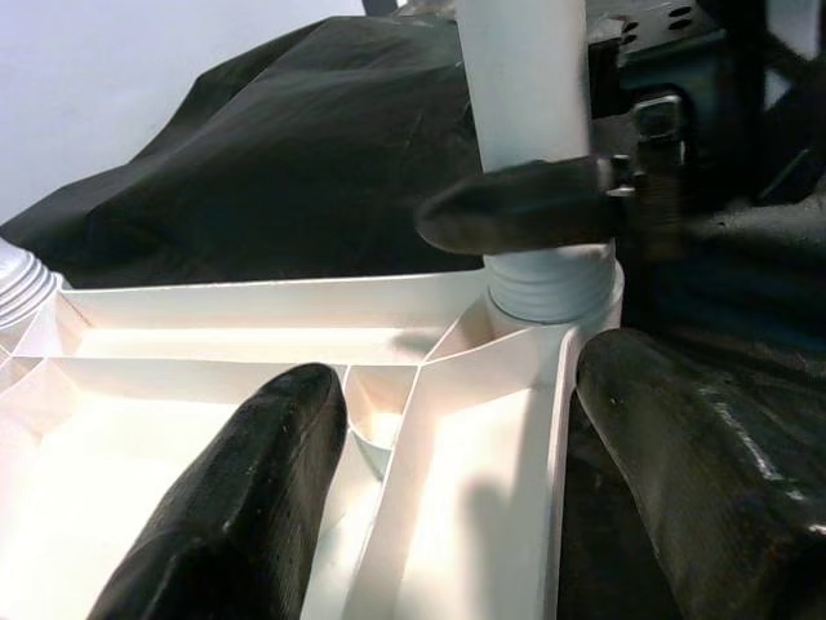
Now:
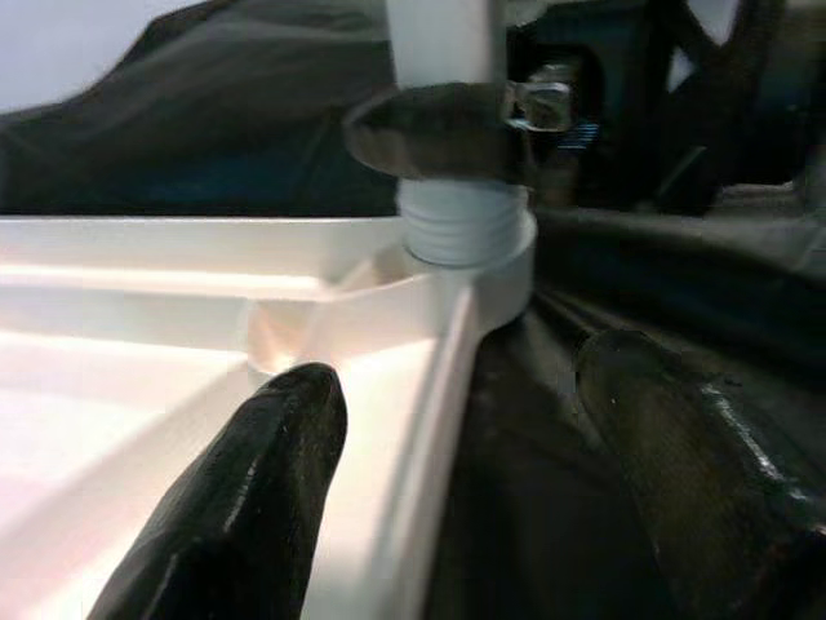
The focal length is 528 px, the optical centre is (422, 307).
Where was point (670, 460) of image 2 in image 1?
on the gripper
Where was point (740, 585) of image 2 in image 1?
on the gripper
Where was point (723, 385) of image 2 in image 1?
on the gripper
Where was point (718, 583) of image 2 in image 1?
on the gripper
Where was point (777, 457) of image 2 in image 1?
on the gripper
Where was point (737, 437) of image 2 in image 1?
on the gripper
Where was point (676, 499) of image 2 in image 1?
on the gripper
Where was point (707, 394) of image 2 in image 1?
on the gripper
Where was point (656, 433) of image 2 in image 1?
on the gripper
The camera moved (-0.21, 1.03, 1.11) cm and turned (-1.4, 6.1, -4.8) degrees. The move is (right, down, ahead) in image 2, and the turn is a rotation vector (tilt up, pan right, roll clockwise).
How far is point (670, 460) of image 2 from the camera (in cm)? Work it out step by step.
Same point in image 1: it moves with the camera, so can't triangulate
Depth ≈ 7.4 cm
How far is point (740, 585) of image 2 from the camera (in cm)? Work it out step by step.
Same point in image 1: it moves with the camera, so can't triangulate
Depth ≈ 6.0 cm
